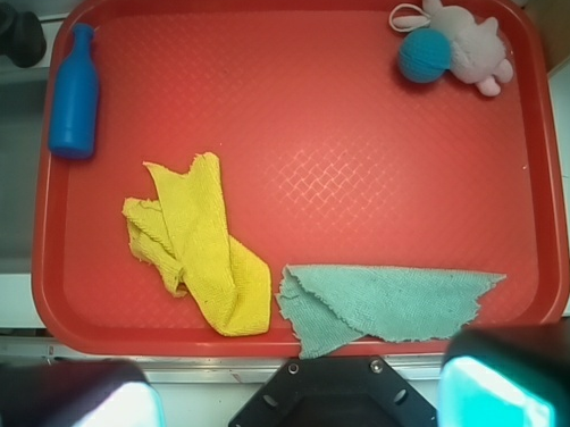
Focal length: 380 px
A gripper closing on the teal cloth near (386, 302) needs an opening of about 2.3 in.
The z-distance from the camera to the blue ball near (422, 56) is 11.0 in.
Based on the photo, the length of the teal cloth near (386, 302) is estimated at 6.1 in.
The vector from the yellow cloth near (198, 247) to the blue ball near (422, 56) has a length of 8.9 in.
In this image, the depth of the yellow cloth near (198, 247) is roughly 11.4 in.
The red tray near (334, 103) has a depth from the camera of 12.2 in.
